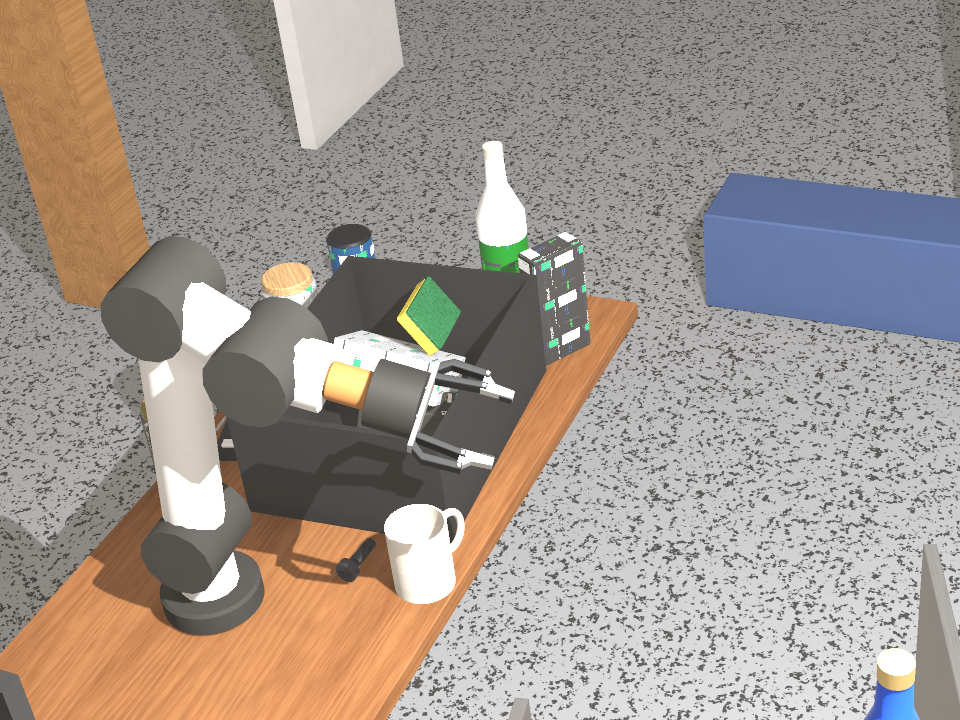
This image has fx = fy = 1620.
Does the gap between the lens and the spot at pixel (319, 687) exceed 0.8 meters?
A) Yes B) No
A) Yes
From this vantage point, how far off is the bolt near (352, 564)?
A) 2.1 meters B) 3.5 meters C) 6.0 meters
A) 2.1 meters
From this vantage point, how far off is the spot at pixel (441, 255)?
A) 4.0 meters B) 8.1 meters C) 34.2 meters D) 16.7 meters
A) 4.0 meters
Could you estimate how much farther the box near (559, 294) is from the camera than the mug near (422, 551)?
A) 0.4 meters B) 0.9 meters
A) 0.4 meters
